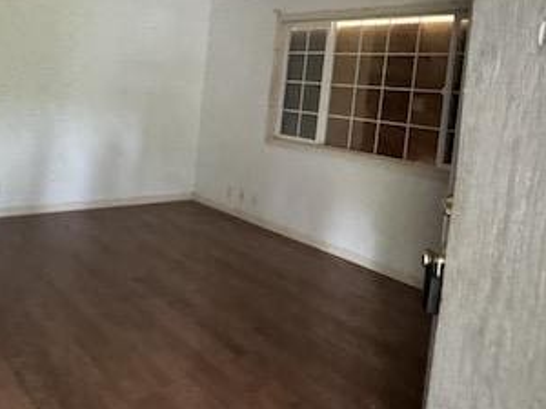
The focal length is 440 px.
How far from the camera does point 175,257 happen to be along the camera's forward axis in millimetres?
3646

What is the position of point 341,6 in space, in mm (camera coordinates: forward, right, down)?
(3588, 610, -1760)

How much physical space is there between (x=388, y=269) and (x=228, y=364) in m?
1.67

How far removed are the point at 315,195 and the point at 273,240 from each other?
575 mm

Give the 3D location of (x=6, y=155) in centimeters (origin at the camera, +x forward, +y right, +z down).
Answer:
(406, -234, -49)

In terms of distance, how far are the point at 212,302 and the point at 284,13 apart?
8.94 ft

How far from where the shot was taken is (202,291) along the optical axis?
309 centimetres

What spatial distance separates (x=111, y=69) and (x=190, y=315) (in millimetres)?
2802

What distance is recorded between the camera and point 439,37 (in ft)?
10.1

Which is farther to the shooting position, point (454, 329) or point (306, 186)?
point (306, 186)

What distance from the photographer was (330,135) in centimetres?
399

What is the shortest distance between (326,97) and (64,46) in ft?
8.15

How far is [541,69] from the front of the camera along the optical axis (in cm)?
50

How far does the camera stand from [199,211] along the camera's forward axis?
16.2 feet

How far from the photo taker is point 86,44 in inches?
163

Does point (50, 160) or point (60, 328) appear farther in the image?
point (50, 160)

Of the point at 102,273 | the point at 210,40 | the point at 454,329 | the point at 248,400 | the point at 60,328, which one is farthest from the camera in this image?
the point at 210,40

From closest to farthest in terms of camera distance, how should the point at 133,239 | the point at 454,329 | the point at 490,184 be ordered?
the point at 490,184, the point at 454,329, the point at 133,239

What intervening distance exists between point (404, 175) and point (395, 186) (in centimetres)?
12

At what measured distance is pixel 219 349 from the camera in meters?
2.43

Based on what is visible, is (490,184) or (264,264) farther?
(264,264)

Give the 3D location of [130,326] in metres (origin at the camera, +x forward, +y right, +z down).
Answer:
(2.59, -0.75, 0.61)

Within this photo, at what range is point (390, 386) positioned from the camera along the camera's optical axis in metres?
2.25
